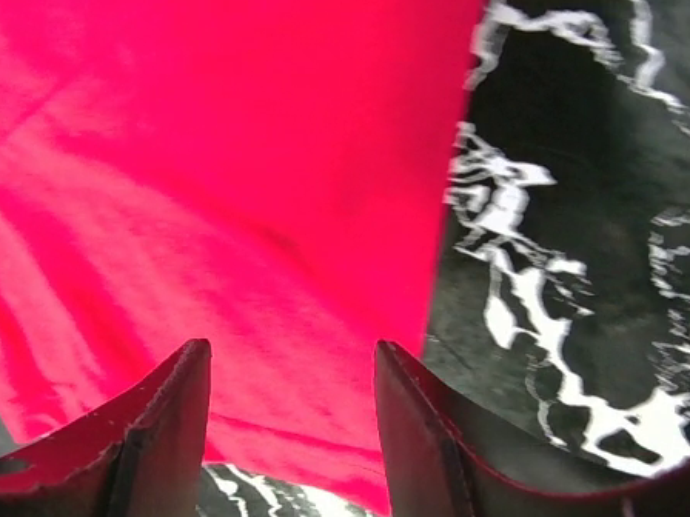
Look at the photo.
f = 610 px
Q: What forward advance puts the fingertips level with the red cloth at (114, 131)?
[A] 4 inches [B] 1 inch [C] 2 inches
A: C
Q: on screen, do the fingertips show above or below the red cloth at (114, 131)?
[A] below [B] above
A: A
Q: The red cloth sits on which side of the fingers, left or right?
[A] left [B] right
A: A
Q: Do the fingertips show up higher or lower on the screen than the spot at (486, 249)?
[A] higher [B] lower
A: B
